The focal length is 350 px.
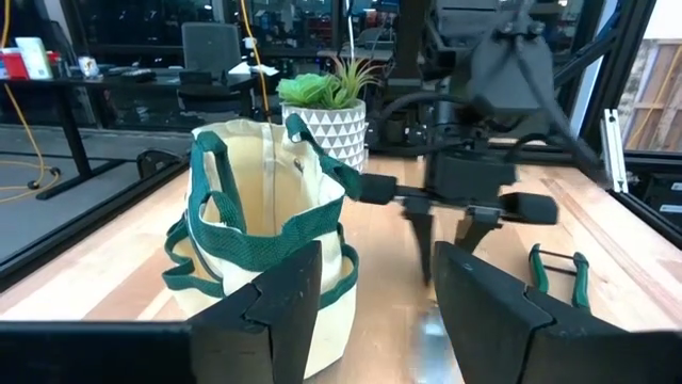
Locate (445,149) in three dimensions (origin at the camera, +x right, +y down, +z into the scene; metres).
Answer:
(0.087, -0.039, 0.296)

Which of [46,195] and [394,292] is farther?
[46,195]

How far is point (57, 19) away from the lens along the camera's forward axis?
11.254 feet

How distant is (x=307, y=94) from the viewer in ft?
1.70

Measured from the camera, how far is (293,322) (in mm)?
74

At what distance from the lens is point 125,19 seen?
11.331 ft

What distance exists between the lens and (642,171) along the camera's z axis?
2.115ft

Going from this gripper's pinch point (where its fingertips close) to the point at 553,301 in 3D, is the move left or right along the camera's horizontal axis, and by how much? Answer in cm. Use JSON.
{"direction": "right", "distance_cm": 3.1}

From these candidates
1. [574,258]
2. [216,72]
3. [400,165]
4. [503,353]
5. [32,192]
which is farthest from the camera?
[32,192]

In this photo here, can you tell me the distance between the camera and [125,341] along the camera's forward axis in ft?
0.12

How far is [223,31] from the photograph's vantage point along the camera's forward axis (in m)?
2.80

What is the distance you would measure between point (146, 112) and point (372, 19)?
2.43 meters

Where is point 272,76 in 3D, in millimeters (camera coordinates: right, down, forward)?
(-515, -854, 2469)

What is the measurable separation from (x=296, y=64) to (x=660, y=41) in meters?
3.18

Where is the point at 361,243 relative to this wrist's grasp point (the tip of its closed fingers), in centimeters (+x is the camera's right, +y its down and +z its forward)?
(1.1, 3.9, 31.0)

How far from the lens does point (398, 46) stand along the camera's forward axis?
0.59 metres

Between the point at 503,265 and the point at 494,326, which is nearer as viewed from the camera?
the point at 494,326

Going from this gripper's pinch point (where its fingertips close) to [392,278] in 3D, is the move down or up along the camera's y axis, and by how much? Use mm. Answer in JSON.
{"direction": "down", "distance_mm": 68}

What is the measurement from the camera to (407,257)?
1.294 feet

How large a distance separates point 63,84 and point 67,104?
1.754 feet

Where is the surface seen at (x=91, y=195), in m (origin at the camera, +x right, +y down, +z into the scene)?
(-1.693, 0.002, 2.286)

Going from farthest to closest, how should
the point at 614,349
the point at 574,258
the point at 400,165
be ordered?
the point at 400,165 > the point at 574,258 > the point at 614,349

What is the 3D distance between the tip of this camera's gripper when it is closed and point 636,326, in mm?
336

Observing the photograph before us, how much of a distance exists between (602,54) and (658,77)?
11.205 ft

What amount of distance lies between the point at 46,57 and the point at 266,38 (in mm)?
1877

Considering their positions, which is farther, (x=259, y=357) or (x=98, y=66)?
(x=98, y=66)

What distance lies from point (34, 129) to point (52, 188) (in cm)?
186.9
